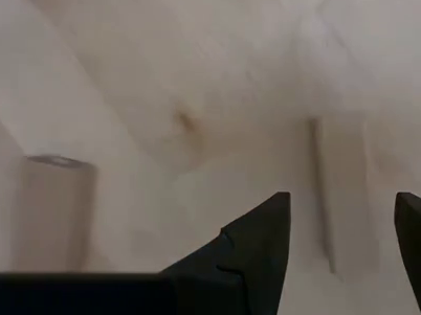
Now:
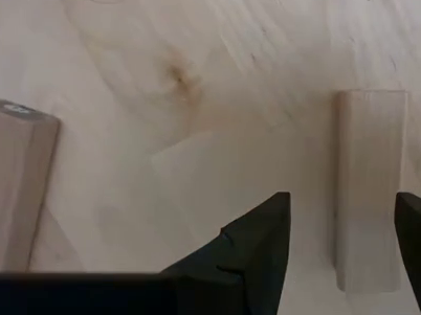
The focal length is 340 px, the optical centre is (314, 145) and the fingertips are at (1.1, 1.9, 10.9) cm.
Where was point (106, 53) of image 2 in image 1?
[126, 108]
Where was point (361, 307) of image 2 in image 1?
[352, 287]
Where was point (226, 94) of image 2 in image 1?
[224, 129]
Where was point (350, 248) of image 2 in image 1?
[337, 239]
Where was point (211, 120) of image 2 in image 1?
[213, 151]
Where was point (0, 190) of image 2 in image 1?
[55, 224]
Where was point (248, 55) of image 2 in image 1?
[238, 97]
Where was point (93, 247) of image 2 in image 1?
[128, 258]
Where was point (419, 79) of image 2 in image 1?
[375, 101]
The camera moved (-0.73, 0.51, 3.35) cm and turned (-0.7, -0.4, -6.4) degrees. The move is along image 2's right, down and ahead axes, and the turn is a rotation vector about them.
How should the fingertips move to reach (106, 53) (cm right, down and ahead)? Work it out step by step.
In image 1: (126, 108)
Lens distortion: small
Without the rotation = (126, 108) rotated by (0.7, 0.4, 6.4) degrees = (134, 83)
Disparity in y = 83 - 53 = 30 px
Pixels from centre = 83 - 145 = -62 px
Depth = (focal length * move down - pixels from centre * move ahead) / disparity = (340 * 0.51 - (-62) * 3.35) / 30 = (173.4 - (-207.7)) / 30 = 381.1 / 30 = 12.7 cm
Right of the camera = (x - centre x) * depth / focal length = (106 - 314) * 12.7 / 340 = -7.8 cm
Down from the camera = (y - centre y) * depth / focal length = (53 - 145) * 12.7 / 340 = -3.4 cm
From the fingertips = (right, down, depth) - fingertips = (-7.8, -3.4, 12.7) - (1.1, 1.9, 10.9) = (-8.9, -5.3, 1.8) cm
Between the fingers? no
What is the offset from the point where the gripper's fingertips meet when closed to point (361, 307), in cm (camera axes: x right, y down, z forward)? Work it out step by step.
In image 1: (352, 287)
Lens distortion: small
Without the rotation = (352, 287) rotated by (0.7, 0.4, 6.4) degrees = (338, 286)
Disparity in x = 338 - 361 = -23 px
Pixels from centre = 338 - 314 = 24 px
Depth = (focal length * move right - pixels from centre * move ahead) / disparity = (340 * (-0.73) - 24 * 3.35) / (-23) = (-248.2 - 80.4) / (-23) = -328.6 / (-23) = 14.3 cm
Right of the camera = (x - centre x) * depth / focal length = (361 - 314) * 14.3 / 340 = 2.0 cm
Down from the camera = (y - centre y) * depth / focal length = (307 - 145) * 14.3 / 340 = 6.8 cm
From the fingertips = (right, down, depth) - fingertips = (2.0, 6.8, 14.3) - (1.1, 1.9, 10.9) = (0.9, 4.9, 3.4) cm
Between the fingers? no
